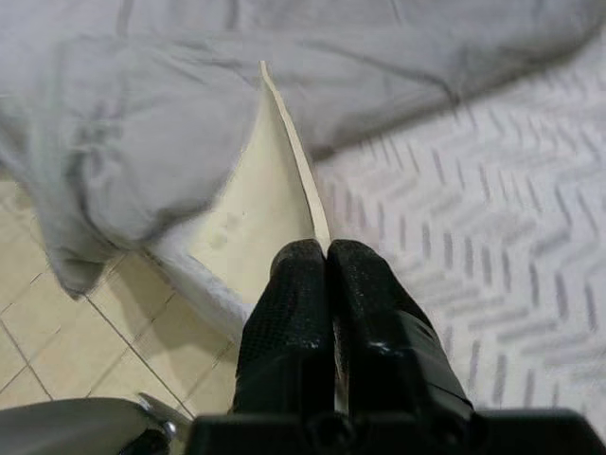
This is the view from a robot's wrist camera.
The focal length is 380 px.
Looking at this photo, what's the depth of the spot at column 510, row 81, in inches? Looks like 14.4 inches.
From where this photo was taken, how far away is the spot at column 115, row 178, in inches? I'd say 15.9 inches.
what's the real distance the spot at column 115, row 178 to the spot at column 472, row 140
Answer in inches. roughly 14.2 inches
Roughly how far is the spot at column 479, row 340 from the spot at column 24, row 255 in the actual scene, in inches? Estimated: 47.4 inches.
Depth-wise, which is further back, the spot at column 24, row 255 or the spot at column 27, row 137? Farther: the spot at column 24, row 255
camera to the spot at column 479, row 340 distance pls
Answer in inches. 10.6 inches, roughly.
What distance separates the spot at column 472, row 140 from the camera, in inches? It's about 14.0 inches away.
